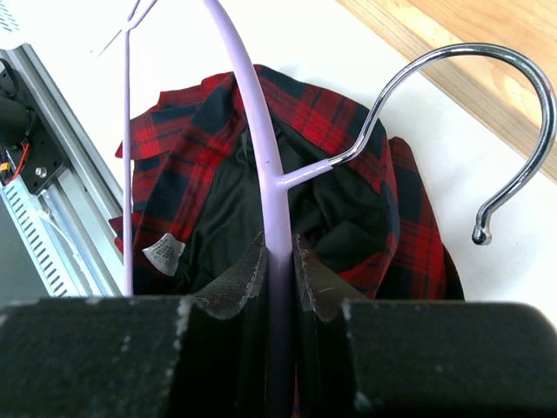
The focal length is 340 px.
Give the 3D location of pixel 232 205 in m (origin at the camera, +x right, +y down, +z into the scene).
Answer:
(-0.040, 0.002, 0.301)

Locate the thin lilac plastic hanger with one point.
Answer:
(258, 131)

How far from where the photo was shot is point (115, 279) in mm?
408

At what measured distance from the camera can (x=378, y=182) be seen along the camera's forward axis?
26.8cm

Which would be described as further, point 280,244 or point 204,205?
point 204,205

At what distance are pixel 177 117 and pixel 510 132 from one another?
29.0 centimetres

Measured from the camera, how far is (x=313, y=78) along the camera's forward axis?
0.37 meters

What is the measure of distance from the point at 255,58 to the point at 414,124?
7.39 inches

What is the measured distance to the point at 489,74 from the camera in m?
0.27

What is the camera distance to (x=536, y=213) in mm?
295

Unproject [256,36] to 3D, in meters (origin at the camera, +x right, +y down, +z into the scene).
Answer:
(-0.025, -0.188, 0.397)

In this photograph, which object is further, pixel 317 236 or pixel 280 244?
pixel 317 236

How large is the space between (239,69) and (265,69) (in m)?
0.15

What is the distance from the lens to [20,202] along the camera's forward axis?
1.544 ft

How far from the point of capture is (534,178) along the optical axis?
0.978 feet

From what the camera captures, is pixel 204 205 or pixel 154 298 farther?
pixel 204 205

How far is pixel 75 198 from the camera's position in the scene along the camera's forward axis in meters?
0.45
